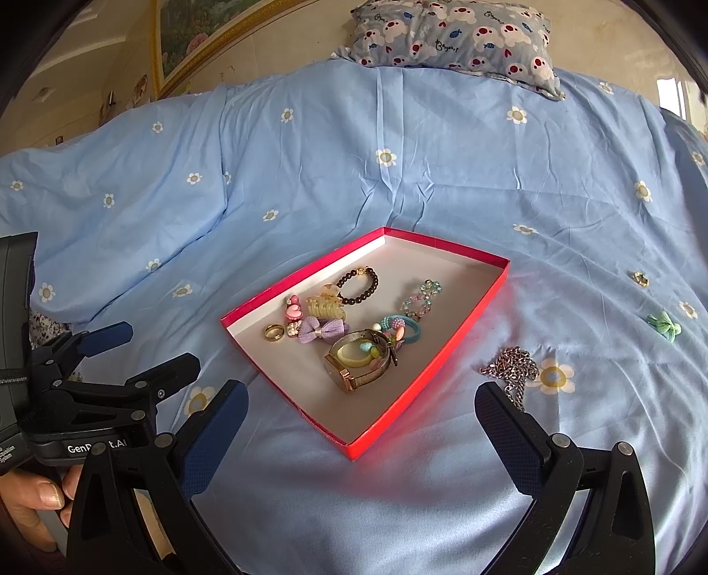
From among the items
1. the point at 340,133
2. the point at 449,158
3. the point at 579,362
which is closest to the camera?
the point at 579,362

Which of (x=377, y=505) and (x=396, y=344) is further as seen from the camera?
(x=396, y=344)

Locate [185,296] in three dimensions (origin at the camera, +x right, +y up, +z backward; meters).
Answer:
(-0.323, 0.012, -0.430)

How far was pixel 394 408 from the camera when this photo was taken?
17.3 cm

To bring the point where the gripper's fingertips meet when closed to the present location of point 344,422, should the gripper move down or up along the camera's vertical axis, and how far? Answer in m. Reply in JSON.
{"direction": "down", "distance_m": 0.053}

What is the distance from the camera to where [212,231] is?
704 mm

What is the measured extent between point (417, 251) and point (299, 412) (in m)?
0.290

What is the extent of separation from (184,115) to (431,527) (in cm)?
118.5

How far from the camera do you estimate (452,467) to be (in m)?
0.142

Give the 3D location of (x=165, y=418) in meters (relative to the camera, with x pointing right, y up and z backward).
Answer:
(-0.204, -0.122, -0.214)

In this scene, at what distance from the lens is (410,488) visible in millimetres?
136

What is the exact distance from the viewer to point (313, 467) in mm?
161

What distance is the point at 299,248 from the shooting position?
47.7 centimetres

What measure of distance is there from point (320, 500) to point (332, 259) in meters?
0.298

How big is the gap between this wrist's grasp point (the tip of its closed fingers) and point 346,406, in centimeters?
8.7

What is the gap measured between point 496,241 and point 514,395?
0.267m

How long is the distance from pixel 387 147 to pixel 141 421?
618mm

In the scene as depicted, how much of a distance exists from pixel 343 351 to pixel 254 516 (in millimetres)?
164

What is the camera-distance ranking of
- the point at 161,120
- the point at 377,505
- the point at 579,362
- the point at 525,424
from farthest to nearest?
the point at 161,120 → the point at 579,362 → the point at 377,505 → the point at 525,424

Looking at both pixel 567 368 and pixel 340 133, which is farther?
pixel 340 133

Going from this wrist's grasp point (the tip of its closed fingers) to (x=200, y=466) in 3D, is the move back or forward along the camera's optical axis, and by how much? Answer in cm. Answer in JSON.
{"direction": "back", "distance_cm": 7.0}

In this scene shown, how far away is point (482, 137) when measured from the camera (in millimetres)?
462

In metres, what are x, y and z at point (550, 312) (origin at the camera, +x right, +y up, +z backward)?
(0.211, -0.011, -0.246)

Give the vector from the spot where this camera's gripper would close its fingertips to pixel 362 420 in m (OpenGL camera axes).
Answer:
(0.001, -0.051, -0.061)

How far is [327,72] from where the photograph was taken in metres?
0.519

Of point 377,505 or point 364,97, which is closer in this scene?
point 377,505

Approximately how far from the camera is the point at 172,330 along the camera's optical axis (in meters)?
0.348
